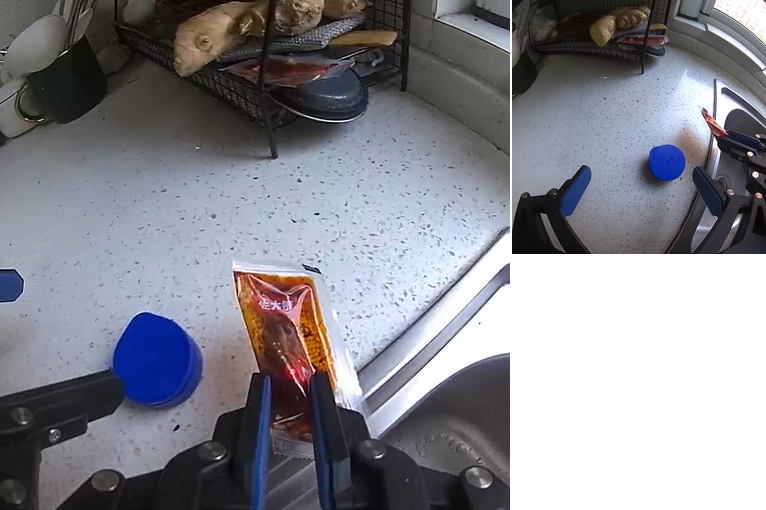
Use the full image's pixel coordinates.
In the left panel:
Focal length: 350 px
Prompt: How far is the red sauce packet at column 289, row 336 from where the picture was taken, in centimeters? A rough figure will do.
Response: 13

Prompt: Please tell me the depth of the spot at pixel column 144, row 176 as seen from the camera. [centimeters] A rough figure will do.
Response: 26

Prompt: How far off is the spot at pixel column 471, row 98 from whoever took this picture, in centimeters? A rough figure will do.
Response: 21

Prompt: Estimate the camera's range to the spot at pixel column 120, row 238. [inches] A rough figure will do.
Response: 9

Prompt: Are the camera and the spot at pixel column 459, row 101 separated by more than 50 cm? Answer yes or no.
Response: no

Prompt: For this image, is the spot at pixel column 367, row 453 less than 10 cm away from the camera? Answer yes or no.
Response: yes

